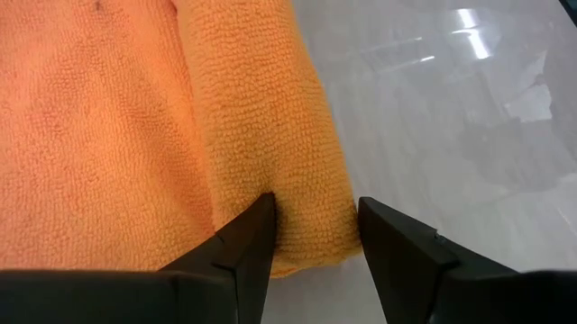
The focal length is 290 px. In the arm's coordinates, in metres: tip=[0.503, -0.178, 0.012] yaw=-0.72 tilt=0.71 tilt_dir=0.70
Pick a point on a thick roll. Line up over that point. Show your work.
Thick roll: pixel (270, 117)
Where the gripper would land: (318, 215)
Gap right in the image ≈ -0.020 m
Gap up in the image ≈ 0.032 m
Image right, in the arm's axes = (cos(yaw), sin(yaw)) = (cos(-0.72), sin(-0.72)) = (0.752, -0.659)
Image up, in the arm's axes = (-sin(yaw), cos(yaw)) = (0.659, 0.752)
Move = gap right × image right + gap up × image up = -0.020 × (0.752, -0.659) + 0.032 × (0.659, 0.752) = (0.006, 0.037) m
Target = tip + move = (0.503, -0.178) + (0.006, 0.037) = (0.509, -0.141) m
Distance to move = √(0.006² + 0.037²) = 0.037 m
Lined up already (within 0.02 m)? 0.037 ≥ 0.02, so no
